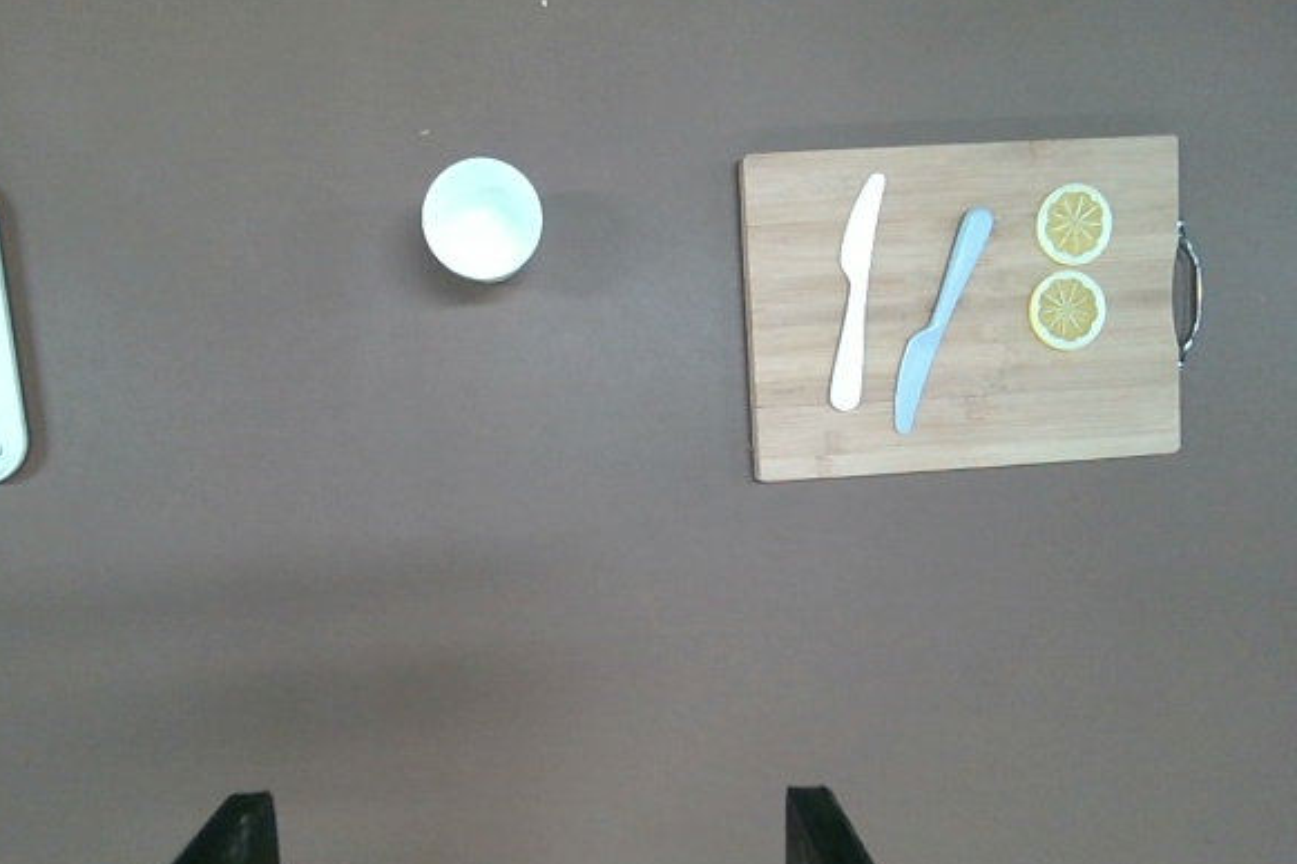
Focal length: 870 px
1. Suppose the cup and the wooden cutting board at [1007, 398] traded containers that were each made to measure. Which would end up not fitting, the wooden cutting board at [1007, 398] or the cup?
the wooden cutting board
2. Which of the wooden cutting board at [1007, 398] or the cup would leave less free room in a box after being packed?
the wooden cutting board
